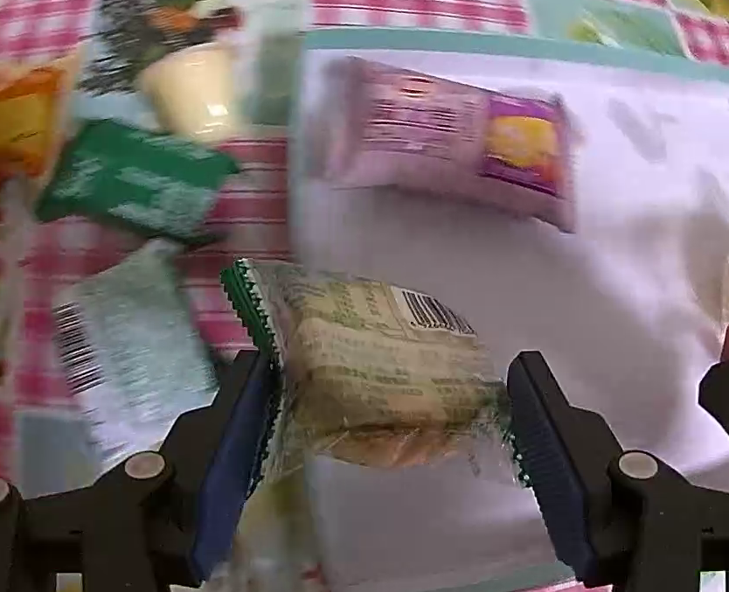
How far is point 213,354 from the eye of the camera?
0.182 meters

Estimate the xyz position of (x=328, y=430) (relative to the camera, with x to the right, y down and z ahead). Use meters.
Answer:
(-0.007, 0.025, 0.099)

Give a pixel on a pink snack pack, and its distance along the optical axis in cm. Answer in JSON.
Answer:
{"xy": [440, 150], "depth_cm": 19.3}

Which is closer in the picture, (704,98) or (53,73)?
(53,73)

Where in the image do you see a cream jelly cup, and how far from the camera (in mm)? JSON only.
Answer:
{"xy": [196, 89], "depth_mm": 195}

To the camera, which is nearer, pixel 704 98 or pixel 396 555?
pixel 396 555

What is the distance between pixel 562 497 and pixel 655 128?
0.246 metres

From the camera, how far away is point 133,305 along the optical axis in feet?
0.578

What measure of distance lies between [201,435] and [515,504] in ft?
0.501

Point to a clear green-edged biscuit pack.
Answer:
(379, 360)

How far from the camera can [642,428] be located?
209 millimetres

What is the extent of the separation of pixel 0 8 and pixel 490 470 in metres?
0.349

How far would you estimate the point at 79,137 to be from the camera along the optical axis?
19.2 cm

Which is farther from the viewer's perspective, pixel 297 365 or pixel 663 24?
pixel 663 24

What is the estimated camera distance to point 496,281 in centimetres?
21.8

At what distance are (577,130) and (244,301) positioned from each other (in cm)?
20.0

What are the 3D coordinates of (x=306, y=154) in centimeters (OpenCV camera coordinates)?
(-2.2, -5.4, 19.9)

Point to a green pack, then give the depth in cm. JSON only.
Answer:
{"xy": [135, 185], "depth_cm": 18.7}

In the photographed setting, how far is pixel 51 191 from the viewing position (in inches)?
7.25

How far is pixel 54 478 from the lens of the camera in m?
0.179

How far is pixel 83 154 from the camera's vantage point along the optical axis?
18.9cm
